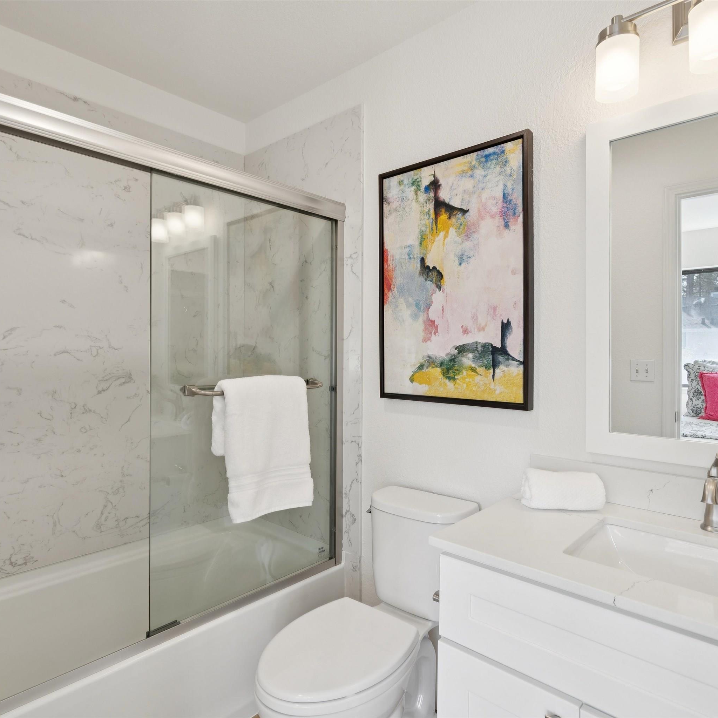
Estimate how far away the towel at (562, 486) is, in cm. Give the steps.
Opposite edges: (521, 487), (605, 493)
Actual span ≈ 22.1 cm
Span in pixels = sqrt((605 - 521)^2 + (493 - 487)^2) = 84 px
Focal length ≈ 480 px
Distance from the camera = focal length * actual span / span in pixels = 480 * 22.1 / 84 = 126.3 cm
